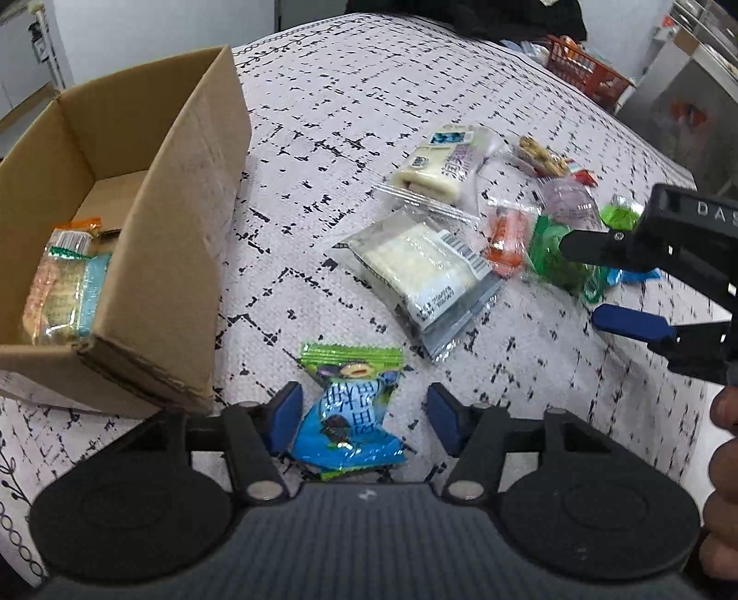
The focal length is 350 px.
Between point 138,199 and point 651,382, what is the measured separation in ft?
0.962

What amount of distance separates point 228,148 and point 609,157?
1.293ft

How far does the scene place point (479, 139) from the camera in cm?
22.8

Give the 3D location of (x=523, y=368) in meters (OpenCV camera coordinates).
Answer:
(0.083, 0.032, 0.167)

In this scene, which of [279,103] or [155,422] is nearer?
[155,422]

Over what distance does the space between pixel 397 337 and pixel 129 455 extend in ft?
0.443

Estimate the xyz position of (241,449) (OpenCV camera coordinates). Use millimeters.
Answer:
(-30, 34, 73)

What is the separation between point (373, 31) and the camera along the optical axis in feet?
1.236

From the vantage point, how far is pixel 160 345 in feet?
0.311

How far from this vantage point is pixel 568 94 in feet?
1.197

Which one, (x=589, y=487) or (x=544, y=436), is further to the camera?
(x=544, y=436)

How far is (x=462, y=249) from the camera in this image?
17.7cm

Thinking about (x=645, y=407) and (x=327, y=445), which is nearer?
(x=327, y=445)

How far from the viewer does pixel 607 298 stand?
0.195 meters

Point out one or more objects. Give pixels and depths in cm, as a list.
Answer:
- cardboard box [157,240]: 9.7 cm
- orange basket [586,74]: 37.3 cm

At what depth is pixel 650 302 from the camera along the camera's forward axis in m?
0.201

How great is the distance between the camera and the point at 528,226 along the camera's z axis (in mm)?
205

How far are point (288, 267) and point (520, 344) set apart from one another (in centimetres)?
13.7
